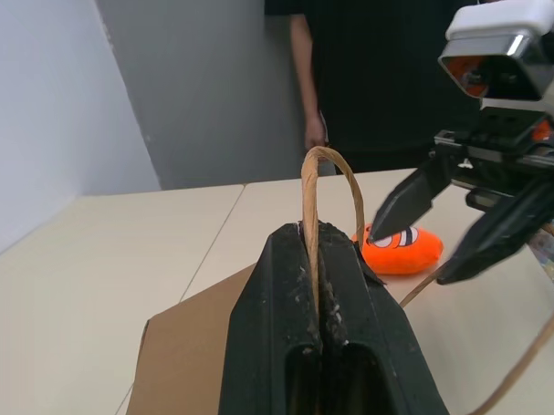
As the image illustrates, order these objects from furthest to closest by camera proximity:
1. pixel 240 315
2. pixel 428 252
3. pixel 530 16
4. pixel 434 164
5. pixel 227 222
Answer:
pixel 227 222, pixel 428 252, pixel 434 164, pixel 530 16, pixel 240 315

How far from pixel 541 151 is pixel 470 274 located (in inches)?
3.02

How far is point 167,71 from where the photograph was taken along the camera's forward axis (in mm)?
886

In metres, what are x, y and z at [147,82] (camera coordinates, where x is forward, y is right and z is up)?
(0.899, -0.328, 0.317)

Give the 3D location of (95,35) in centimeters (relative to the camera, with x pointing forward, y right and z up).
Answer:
(81.9, -42.3, 40.2)

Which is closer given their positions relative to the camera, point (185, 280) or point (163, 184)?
point (185, 280)

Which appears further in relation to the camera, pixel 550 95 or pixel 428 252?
pixel 428 252

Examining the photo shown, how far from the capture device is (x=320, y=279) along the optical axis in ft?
0.225

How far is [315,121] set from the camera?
2.965 feet

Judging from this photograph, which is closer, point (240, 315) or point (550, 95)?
point (240, 315)

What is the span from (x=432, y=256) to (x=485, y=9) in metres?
0.264

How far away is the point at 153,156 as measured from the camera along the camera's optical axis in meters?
0.999

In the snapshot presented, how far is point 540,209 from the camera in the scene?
15.6cm

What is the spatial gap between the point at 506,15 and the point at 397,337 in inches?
6.30

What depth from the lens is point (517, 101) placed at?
0.177 metres

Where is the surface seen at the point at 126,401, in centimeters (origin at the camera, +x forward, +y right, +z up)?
(31.9, -13.6, -17.5)

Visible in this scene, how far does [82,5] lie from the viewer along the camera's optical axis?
78.7 centimetres

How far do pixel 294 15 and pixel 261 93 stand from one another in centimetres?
19.6

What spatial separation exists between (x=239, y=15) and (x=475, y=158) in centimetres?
79.4

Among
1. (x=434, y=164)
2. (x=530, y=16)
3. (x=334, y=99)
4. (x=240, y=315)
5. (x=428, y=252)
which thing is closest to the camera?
(x=240, y=315)

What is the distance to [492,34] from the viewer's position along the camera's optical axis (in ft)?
0.514

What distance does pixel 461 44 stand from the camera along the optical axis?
167mm

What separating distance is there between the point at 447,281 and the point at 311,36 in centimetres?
80.7
